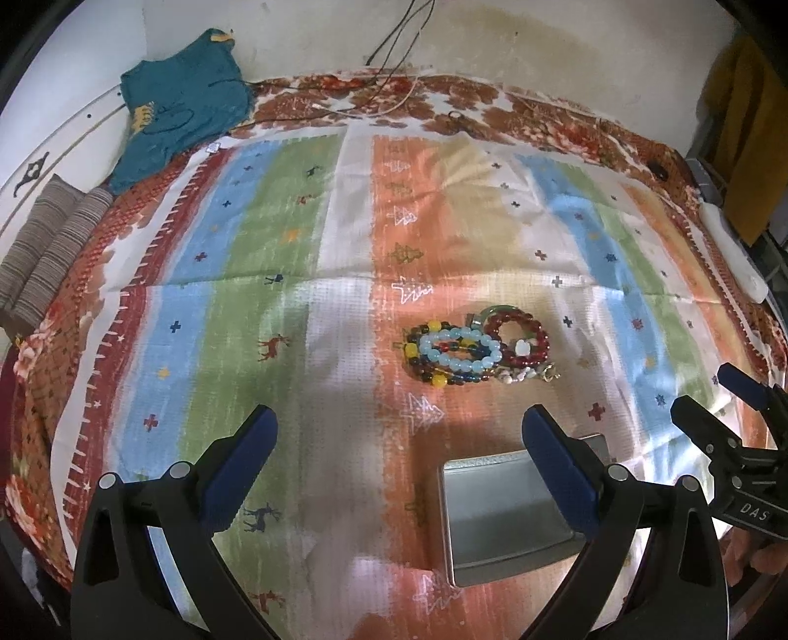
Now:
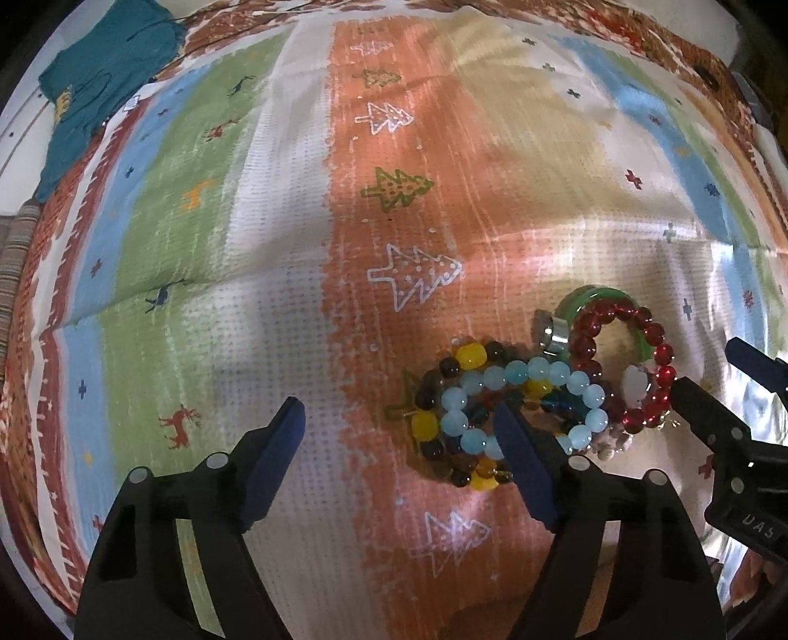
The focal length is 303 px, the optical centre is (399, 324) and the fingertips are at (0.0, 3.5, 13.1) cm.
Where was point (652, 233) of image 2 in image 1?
[543, 282]
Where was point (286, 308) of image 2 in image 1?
[351, 295]
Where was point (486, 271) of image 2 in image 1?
[443, 291]
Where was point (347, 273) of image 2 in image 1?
[382, 283]
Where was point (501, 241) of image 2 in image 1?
[451, 279]
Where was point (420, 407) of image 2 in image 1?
[409, 342]
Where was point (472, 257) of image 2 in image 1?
[437, 284]
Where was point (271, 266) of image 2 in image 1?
[345, 275]
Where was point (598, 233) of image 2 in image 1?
[504, 280]
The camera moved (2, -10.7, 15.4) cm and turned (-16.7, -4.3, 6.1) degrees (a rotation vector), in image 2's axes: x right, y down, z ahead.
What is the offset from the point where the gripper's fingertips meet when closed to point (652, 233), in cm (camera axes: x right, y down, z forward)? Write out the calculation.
In image 1: (543, 282)
Lens distortion: too large to triangulate
Estimated depth ≈ 14.6 cm
Right of the camera ≈ 17.3 cm
Down from the camera ≈ -6.2 cm
Offset = (right, down, depth) − fingertips = (17.3, -6.2, 14.6) − (0.0, 3.5, 13.1) = (17.3, -9.7, 1.5) cm
Would the fingertips close on that exact spot? no
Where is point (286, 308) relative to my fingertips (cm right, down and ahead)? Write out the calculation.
In image 1: (351, 295)
Lens distortion: small
Without the rotation = (351, 295) rotated by (16.7, 4.3, -6.1) degrees = (364, 206)
Shift in y = 206 − 308 = -102 px
Pixels from centre = 206 − 324 = -118 px
Depth = (focal length × move down − pixels from centre × move ahead) / shift = (303 × (-10.7) − (-118) × 15.4) / (-102) = (-3242.1 − (-1817.2)) / (-102) = -1424.9 / (-102) = 14.0 cm
Right of the camera ≈ -5.5 cm
Down from the camera ≈ -0.8 cm
Offset = (right, down, depth) − fingertips = (-5.5, -0.8, 14.0) − (0.0, 3.5, 13.1) = (-5.5, -4.3, 0.9) cm
Would the fingertips close on that exact spot? no
